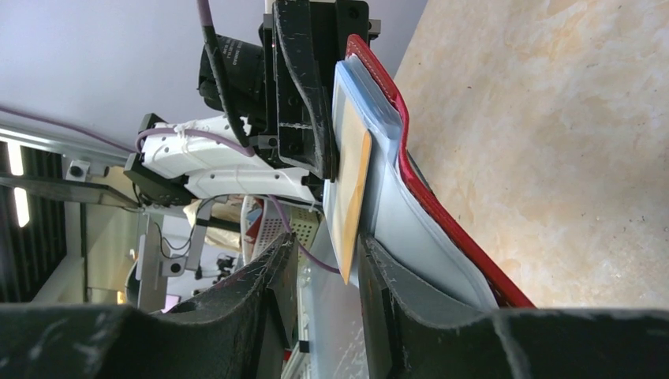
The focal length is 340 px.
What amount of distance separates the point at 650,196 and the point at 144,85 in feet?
2.551

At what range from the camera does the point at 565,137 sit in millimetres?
285

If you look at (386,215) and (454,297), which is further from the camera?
(386,215)

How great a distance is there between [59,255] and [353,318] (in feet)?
15.951

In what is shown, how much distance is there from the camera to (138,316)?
36mm

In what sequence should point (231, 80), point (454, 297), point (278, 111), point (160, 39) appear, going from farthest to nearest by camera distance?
point (160, 39) → point (231, 80) → point (278, 111) → point (454, 297)

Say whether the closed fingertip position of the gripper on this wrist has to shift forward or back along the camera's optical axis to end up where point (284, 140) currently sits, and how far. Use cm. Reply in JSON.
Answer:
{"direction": "forward", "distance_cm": 7.5}

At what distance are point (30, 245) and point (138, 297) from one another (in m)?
4.042

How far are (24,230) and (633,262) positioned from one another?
4.529m

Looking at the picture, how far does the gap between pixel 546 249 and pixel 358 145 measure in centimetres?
23.4

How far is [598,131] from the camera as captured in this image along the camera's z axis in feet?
0.850

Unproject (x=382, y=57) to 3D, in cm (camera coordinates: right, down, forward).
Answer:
(10.0, -28.2, 71.3)

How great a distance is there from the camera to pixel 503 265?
1.047ft

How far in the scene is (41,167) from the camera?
323.0cm

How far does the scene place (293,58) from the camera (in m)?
0.194

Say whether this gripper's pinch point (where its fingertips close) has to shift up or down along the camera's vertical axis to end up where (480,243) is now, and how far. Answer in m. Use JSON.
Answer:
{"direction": "down", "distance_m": 0.033}

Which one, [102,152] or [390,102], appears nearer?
[390,102]

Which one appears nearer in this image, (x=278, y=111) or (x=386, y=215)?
(x=386, y=215)

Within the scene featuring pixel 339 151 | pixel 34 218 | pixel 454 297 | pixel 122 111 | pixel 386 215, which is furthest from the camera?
pixel 34 218

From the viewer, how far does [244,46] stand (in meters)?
0.289

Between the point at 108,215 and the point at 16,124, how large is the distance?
393.0 cm

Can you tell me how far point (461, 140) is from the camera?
0.422 m

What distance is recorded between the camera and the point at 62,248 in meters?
4.113

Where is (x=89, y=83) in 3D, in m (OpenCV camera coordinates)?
(-0.486, -0.215, 0.668)

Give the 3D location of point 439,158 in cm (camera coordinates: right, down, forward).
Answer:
(14.2, -4.6, 46.3)

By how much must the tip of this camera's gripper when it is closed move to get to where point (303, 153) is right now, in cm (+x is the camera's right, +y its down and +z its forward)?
(-1.6, -4.5, 7.3)

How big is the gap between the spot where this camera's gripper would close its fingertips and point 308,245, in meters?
0.819
